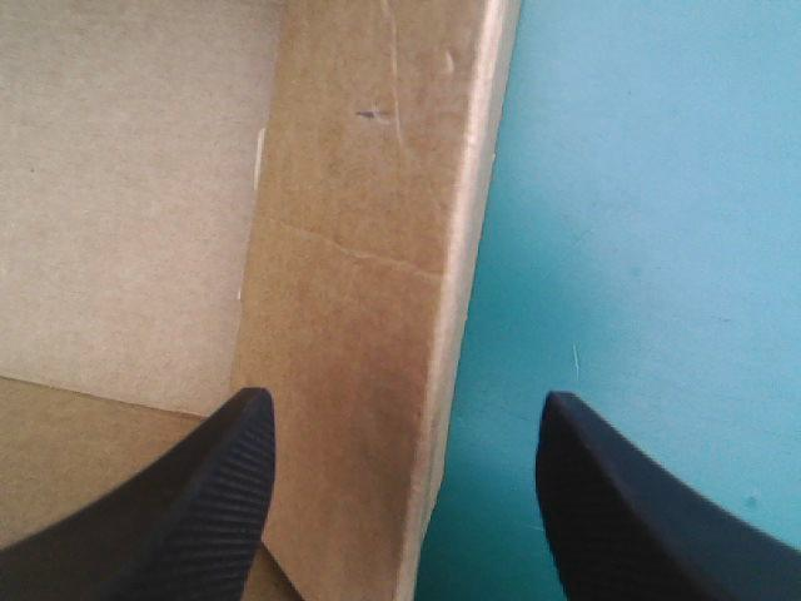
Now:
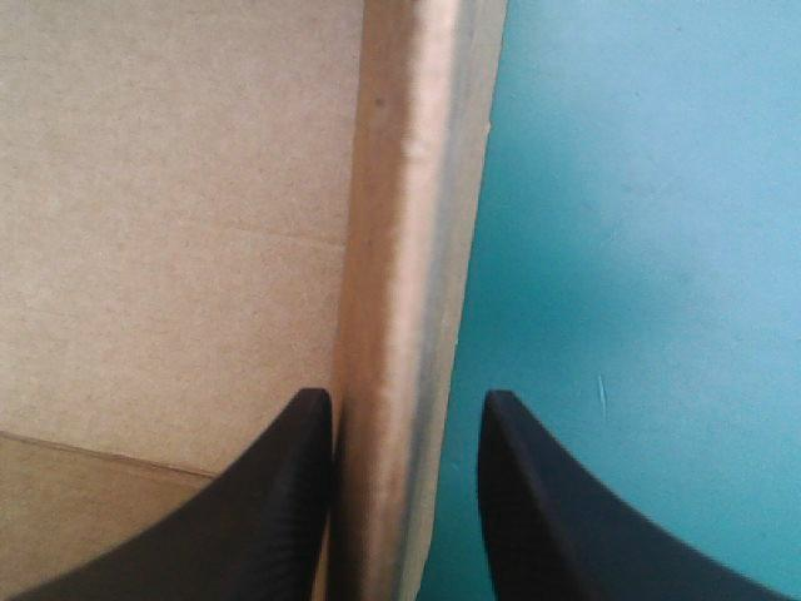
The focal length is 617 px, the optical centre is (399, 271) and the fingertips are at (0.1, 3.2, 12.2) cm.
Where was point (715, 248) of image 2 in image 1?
[658, 248]
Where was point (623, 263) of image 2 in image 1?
[590, 259]
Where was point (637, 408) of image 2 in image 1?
[602, 371]
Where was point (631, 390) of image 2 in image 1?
[597, 357]
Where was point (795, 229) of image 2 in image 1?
[716, 234]
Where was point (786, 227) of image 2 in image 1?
[709, 232]
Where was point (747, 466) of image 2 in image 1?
[686, 415]
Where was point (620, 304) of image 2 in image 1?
[586, 291]
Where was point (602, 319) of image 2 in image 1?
[573, 303]
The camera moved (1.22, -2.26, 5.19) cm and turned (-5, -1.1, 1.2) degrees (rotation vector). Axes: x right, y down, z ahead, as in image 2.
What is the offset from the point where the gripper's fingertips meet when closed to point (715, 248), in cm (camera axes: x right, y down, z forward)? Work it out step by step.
Match in image 1: (658, 248)
Lens distortion: small
Without the rotation = (658, 248) rotated by (5, 1.1, -1.2) degrees = (673, 188)
Parallax in y = 188 - 248 = -60 px
Pixels from centre = 188 - 271 = -83 px
Depth = (focal length · move down - pixels from centre · move ahead) / parallax = (617 · (-2.26) - (-83) · 5.19) / (-60) = (-1394.42 - (-430.77)) / (-60) = -963.65 / (-60) = 16.1 cm
Right of the camera = (x - centre x) · depth / focal length = (715 - 399) · 16.1 / 617 = 8.2 cm
Down from the camera = (y - centre y) · depth / focal length = (248 - 271) · 16.1 / 617 = -0.6 cm
Offset = (right, down, depth) - fingertips = (8.2, -0.6, 16.1) - (0.1, 3.2, 12.2) = (8.1, -3.8, 3.9) cm
Is that point where the fingertips would close? no
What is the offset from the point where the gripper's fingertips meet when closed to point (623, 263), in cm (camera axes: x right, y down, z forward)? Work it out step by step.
Match in image 1: (590, 259)
Lens distortion: small
Without the rotation = (590, 259) rotated by (5, 1.1, -1.2) degrees = (603, 200)
Parallax in y = 200 - 263 = -63 px
Pixels from centre = 200 - 271 = -71 px
Depth = (focal length · move down - pixels from centre · move ahead) / parallax = (617 · (-2.26) - (-71) · 5.19) / (-63) = (-1394.42 - (-368.49)) / (-63) = -1025.93 / (-63) = 16.3 cm
Right of the camera = (x - centre x) · depth / focal length = (623 - 399) · 16.3 / 617 = 5.9 cm
Down from the camera = (y - centre y) · depth / focal length = (263 - 271) · 16.3 / 617 = -0.2 cm
Offset = (right, down, depth) - fingertips = (5.9, -0.2, 16.3) - (0.1, 3.2, 12.2) = (5.8, -3.4, 4.1) cm
Is that point where the fingertips would close? no
